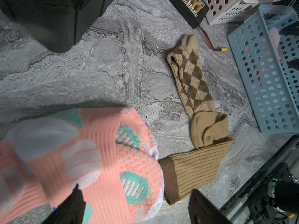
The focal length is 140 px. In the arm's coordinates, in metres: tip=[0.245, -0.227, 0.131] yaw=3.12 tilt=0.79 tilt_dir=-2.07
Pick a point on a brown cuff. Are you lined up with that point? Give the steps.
Brown cuff: at (170, 179)
Going straight down, the gripper lands at: (106, 175)
Error right in the picture ≈ 0.115 m
Error up in the picture ≈ -0.016 m
Picture right, in the arm's axes = (cos(yaw), sin(yaw)) = (cos(3.12), sin(3.12)) = (-1.000, 0.022)
Picture up, in the arm's axes = (-sin(yaw), cos(yaw)) = (-0.022, -1.000)
Move = error right * picture right + error up * picture up = 0.115 * (-1.000, 0.022) + (-0.016) * (-0.022, -1.000) = (-0.115, 0.019) m
Goal = tip + move = (0.245, -0.227) + (-0.115, 0.019) = (0.130, -0.208) m
Length of the move = sqrt((-0.115)^2 + 0.019^2) = 0.117 m
Lined up (within 0.02 m)? 0.117 >= 0.02, so no
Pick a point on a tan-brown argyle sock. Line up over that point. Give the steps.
Tan-brown argyle sock: at (194, 78)
Going straight down, the gripper lands at: (106, 175)
Error right in the picture ≈ 0.180 m
Error up in the picture ≈ 0.169 m
Picture right, in the arm's axes = (cos(yaw), sin(yaw)) = (cos(3.12), sin(3.12)) = (-1.000, 0.022)
Picture up, in the arm's axes = (-sin(yaw), cos(yaw)) = (-0.022, -1.000)
Move = error right * picture right + error up * picture up = 0.180 * (-1.000, 0.022) + 0.169 * (-0.022, -1.000) = (-0.184, -0.165) m
Goal = tip + move = (0.245, -0.227) + (-0.184, -0.165) = (0.061, -0.392) m
Length of the move = sqrt((-0.184)^2 + (-0.165)^2) = 0.247 m
Already lined up (within 0.02 m)? 0.247 >= 0.02, so no
